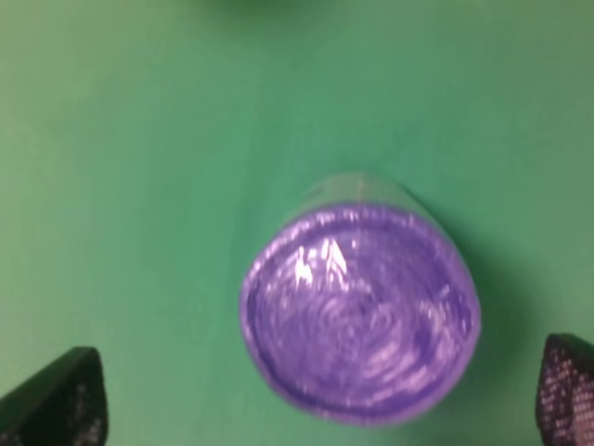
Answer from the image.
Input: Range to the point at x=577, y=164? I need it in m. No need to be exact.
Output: 0.26 metres, roughly.
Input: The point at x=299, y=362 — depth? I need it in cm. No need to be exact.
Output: The camera is 16 centimetres from the point at x=299, y=362.
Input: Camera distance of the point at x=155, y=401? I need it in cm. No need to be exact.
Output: Somewhere near 29 centimetres.
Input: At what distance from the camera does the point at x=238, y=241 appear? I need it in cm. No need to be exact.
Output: 28 centimetres, roughly.
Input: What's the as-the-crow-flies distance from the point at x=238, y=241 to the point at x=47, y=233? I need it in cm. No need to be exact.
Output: Just about 10 centimetres.
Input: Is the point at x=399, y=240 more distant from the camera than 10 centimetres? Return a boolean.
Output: True
